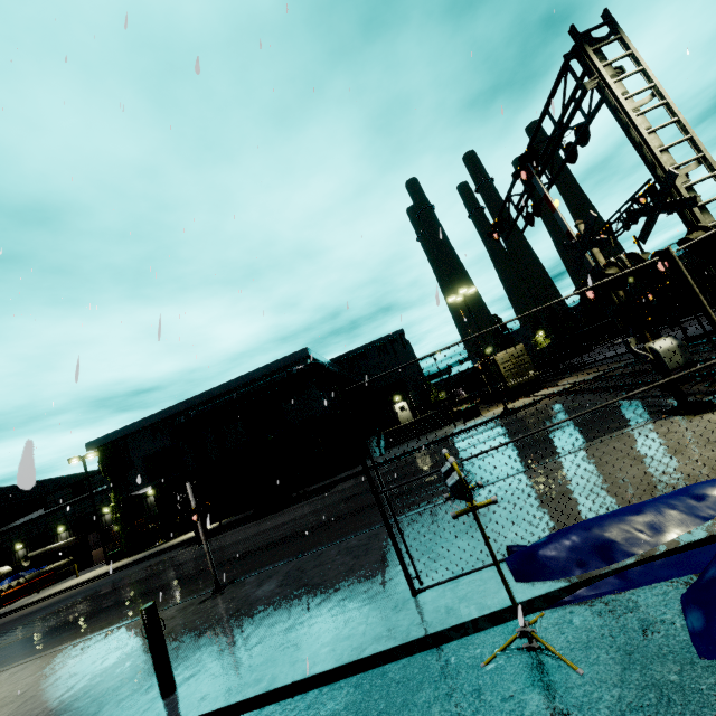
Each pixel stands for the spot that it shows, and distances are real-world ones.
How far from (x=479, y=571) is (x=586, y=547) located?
1444 millimetres

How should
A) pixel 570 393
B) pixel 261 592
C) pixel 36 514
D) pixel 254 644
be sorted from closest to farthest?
pixel 254 644, pixel 261 592, pixel 570 393, pixel 36 514

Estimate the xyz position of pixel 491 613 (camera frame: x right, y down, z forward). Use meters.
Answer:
(1.47, 2.81, 3.93)

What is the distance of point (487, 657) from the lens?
3.53 metres

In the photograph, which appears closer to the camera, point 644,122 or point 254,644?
point 254,644

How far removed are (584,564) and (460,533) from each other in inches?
107

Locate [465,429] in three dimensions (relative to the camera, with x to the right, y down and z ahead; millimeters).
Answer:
(7205, 4741, 23891)

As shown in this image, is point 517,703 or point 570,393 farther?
point 570,393

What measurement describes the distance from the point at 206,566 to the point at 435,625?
1365cm

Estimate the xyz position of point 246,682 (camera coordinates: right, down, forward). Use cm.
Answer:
(-140, 409, 450)

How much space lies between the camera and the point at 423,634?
4.02 metres

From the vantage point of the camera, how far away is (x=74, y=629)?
12906 mm

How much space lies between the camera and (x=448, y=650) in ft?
12.6

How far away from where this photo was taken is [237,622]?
6.57 metres

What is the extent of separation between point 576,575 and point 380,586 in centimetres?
292

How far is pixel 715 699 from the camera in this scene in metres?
2.36

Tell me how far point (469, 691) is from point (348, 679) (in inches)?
59.5

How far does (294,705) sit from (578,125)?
14.1 metres

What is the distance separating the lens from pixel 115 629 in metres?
9.53

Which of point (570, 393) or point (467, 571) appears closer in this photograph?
point (467, 571)

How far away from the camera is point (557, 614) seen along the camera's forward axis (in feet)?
12.2

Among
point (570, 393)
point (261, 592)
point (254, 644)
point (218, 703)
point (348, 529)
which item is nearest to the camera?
point (218, 703)

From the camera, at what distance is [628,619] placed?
130 inches
